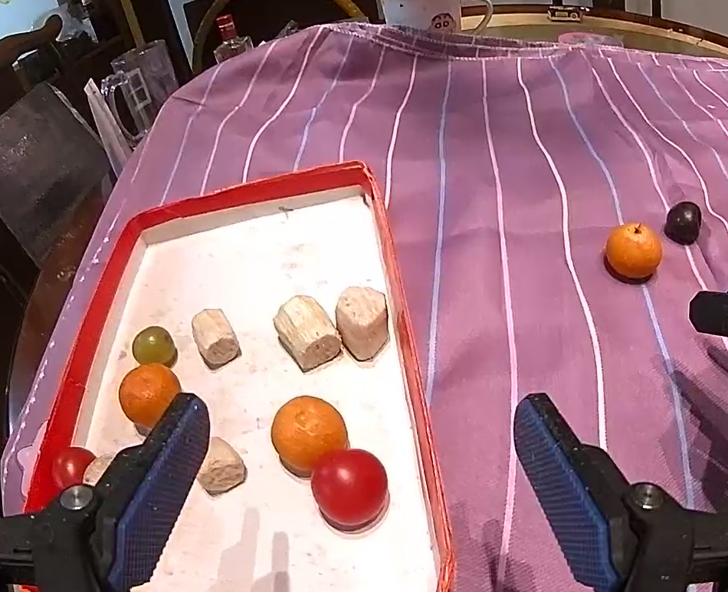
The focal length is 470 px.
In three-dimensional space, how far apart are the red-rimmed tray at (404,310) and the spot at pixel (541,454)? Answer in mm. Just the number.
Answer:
139
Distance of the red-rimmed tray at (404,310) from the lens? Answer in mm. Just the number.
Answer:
232
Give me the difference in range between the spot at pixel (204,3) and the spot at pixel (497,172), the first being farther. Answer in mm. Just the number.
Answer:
1212
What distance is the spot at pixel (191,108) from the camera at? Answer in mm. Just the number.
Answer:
440
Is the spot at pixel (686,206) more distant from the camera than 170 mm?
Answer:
yes
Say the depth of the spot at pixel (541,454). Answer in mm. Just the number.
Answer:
99
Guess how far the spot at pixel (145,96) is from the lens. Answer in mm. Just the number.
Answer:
547
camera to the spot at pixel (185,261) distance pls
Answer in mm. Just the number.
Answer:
342
